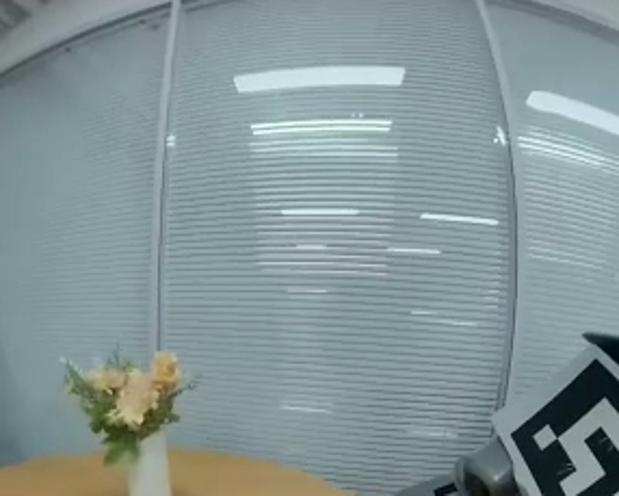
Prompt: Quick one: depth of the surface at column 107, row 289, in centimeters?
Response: 100.6 cm

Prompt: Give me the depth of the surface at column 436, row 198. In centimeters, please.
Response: 103.3 cm

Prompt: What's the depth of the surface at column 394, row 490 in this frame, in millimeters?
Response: 840 mm

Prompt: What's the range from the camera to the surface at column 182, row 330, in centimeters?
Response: 96.5 cm

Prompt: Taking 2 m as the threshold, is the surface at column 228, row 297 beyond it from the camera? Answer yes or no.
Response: no

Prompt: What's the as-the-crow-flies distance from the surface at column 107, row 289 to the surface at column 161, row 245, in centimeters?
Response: 25.7 cm

